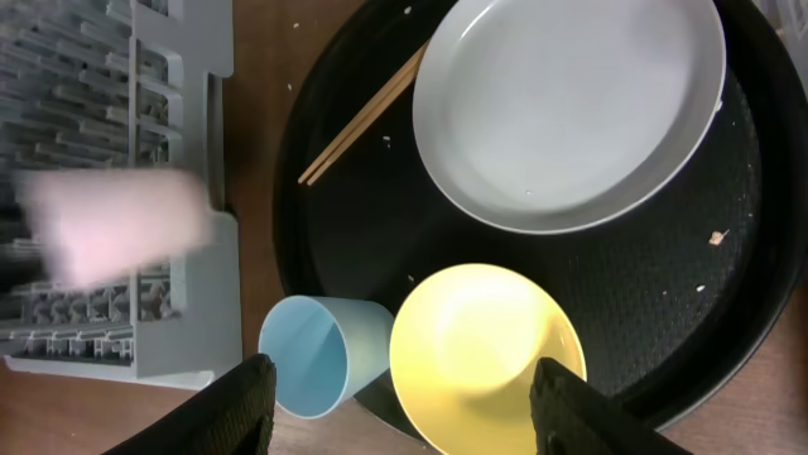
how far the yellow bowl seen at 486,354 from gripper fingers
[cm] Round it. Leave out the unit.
20

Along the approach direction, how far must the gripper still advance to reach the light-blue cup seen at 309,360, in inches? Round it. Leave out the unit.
6

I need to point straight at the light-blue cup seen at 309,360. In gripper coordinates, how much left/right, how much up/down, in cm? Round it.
7 to the left; 14 down

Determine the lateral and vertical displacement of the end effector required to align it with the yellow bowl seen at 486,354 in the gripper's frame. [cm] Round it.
6 to the right; 13 down

